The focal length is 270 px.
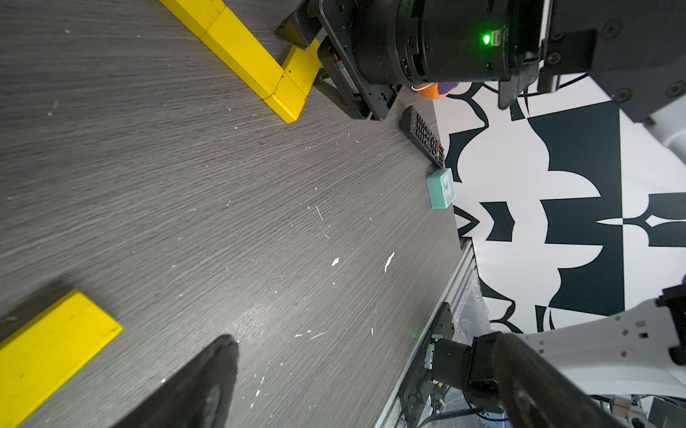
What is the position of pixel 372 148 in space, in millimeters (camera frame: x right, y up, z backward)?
(42, 87, -373)

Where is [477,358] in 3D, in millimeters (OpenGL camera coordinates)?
(201, -200, -398)

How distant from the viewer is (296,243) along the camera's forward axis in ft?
0.893

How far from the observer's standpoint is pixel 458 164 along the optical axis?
61.6cm

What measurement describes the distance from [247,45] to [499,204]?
0.587m

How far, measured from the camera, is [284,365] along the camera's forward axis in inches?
10.19

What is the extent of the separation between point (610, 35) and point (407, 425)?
47.7 centimetres

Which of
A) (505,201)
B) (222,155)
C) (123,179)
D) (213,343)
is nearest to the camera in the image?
(213,343)

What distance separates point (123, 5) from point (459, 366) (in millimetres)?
526

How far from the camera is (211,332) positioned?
212 mm

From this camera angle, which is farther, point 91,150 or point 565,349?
point 565,349

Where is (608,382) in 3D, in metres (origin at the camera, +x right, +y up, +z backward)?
(0.259, -0.154, -0.254)

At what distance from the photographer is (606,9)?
0.301 ft

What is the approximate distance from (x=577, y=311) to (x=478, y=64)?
70.0 centimetres

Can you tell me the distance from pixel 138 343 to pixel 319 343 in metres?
0.160

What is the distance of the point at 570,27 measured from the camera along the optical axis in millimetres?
101

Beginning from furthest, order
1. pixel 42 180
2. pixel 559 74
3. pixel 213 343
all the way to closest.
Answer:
pixel 42 180, pixel 559 74, pixel 213 343

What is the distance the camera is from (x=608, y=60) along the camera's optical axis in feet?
0.333

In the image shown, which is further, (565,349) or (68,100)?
(565,349)

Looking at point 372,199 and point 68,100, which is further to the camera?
point 372,199

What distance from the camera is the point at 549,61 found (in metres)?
0.115

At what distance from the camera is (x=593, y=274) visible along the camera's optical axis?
535 millimetres

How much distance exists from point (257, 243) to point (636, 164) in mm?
618
